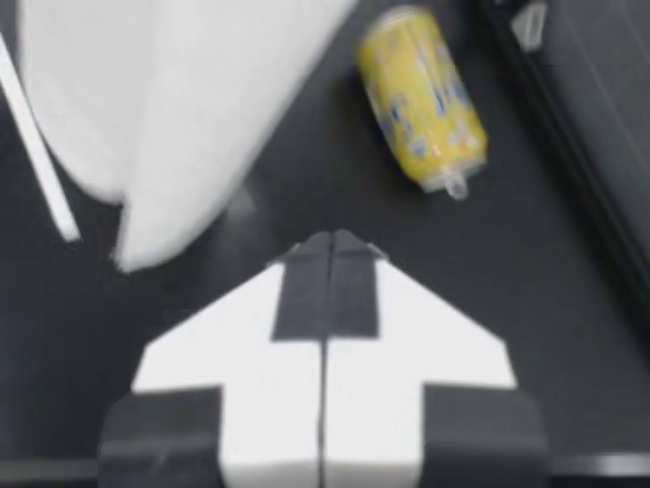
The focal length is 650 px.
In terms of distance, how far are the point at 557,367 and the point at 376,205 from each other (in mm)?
189

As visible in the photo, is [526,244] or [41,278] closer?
[41,278]

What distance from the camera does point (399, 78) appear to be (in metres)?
0.470

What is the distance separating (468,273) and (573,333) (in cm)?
10.4

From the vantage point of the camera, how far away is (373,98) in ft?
1.610

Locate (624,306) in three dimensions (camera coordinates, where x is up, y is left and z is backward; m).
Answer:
(-0.045, -0.258, -0.552)

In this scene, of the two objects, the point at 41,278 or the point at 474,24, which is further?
the point at 474,24

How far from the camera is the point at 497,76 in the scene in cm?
57.9

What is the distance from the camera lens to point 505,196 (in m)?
0.538

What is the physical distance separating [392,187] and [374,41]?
0.359 feet

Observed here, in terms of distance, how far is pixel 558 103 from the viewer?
568mm

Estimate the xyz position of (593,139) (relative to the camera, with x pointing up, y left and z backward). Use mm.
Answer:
(99, -236, -561)

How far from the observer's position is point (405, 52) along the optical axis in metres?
0.468

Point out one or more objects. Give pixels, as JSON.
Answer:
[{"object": "hanging sheet", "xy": [184, 122]}]

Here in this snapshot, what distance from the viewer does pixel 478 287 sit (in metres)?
0.497

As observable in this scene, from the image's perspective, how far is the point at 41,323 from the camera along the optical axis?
0.365 meters

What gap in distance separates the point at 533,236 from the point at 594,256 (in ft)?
0.211

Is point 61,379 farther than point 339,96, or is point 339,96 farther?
point 339,96
